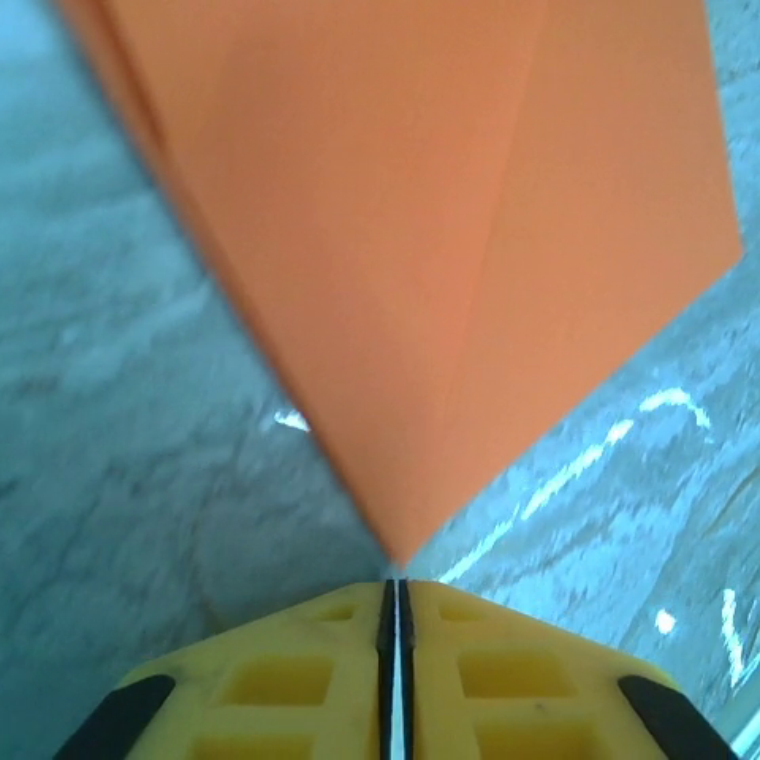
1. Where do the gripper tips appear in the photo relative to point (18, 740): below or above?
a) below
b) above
b) above
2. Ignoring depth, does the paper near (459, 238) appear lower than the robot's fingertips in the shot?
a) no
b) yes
a) no
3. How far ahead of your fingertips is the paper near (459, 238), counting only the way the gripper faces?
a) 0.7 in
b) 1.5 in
a) 0.7 in
